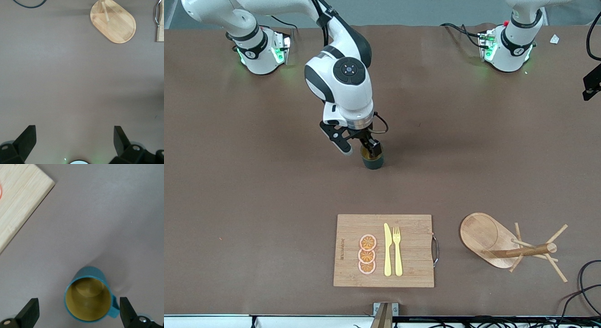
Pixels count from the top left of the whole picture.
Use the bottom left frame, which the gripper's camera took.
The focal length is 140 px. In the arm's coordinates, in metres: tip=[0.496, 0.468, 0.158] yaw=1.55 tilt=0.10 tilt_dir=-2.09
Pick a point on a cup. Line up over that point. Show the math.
Cup: at (88, 299)
Going straight down, the gripper lands at: (89, 270)
Error right in the image ≈ -0.002 m
Error up in the image ≈ -0.064 m
Image right, in the arm's axes = (cos(yaw), sin(yaw)) = (cos(1.55), sin(1.55)) = (0.021, 1.000)
Image up, in the arm's axes = (-sin(yaw), cos(yaw)) = (-1.000, 0.021)
Move = error right × image right + error up × image up = -0.002 × (0.021, 1.000) + (-0.064) × (-1.000, 0.021) = (0.064, -0.003) m
Goal = tip + move = (0.496, 0.468) + (0.064, -0.003) = (0.560, 0.465) m
Distance to move = √(0.064² + (-0.003)²) = 0.064 m
Lined up to begin with (within 0.02 m)? 0.064 ≥ 0.02, so no
